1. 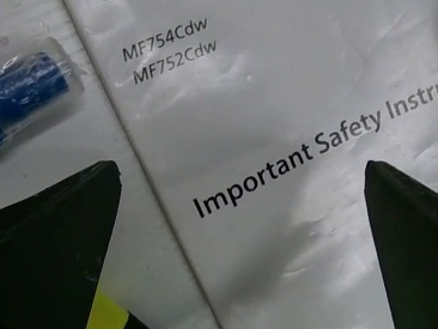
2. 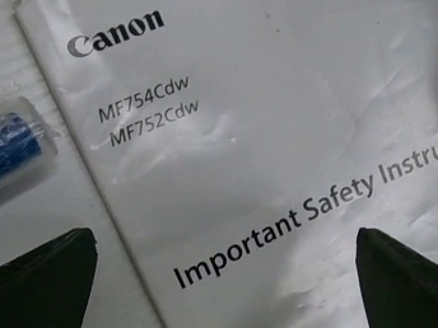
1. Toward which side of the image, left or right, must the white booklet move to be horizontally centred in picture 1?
left
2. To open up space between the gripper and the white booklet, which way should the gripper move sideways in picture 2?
left
